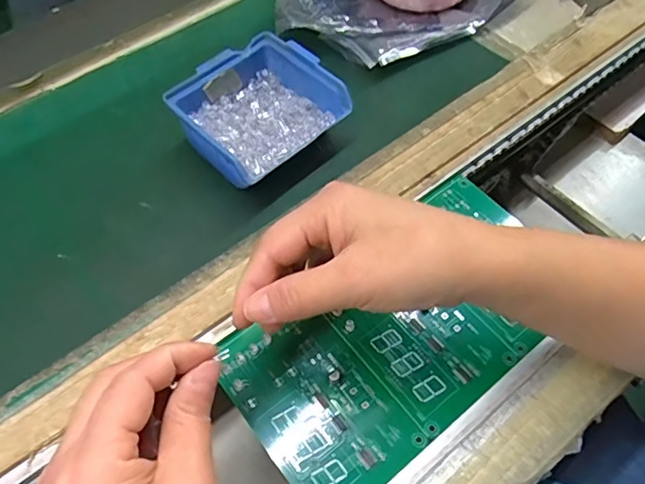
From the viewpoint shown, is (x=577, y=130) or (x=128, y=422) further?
(x=577, y=130)

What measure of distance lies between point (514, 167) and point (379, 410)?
11.39 inches

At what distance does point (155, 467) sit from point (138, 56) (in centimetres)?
37.9

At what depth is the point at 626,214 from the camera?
50.2 centimetres

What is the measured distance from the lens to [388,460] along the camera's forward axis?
292 millimetres

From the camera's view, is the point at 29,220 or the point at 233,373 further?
the point at 29,220

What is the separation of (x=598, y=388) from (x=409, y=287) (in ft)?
0.488

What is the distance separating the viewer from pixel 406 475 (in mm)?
286

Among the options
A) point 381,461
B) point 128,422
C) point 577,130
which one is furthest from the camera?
point 577,130

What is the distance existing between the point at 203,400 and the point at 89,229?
19.0 centimetres

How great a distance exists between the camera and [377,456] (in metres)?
0.293

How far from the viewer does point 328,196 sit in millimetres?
254

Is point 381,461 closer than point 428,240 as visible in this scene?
No

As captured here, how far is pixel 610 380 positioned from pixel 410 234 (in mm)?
162

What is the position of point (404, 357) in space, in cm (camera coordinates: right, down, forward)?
(5.0, 7.1, 32.2)

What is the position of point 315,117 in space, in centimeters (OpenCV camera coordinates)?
(-0.5, -9.3, 39.5)

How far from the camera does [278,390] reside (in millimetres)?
313

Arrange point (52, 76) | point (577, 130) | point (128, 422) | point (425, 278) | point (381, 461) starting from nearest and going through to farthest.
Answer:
point (128, 422) → point (425, 278) → point (381, 461) → point (52, 76) → point (577, 130)

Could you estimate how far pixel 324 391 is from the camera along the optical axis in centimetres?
31.2

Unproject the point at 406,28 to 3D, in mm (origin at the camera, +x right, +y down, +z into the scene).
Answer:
(71, -181, 447)

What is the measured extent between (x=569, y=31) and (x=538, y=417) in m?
0.348

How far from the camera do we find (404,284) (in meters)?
0.234

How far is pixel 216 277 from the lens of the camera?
34.1 cm
